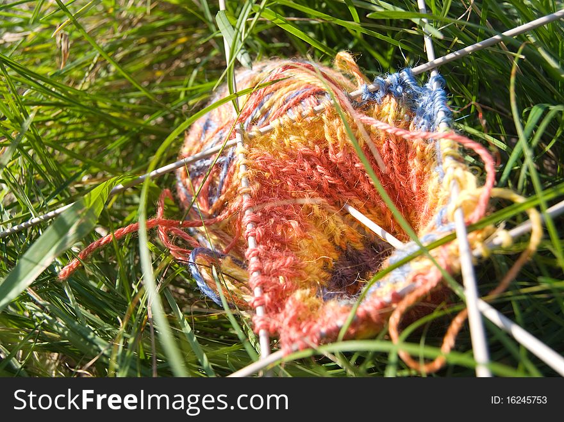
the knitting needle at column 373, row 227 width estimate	0.003 m
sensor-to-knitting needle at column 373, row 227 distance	0.228 m
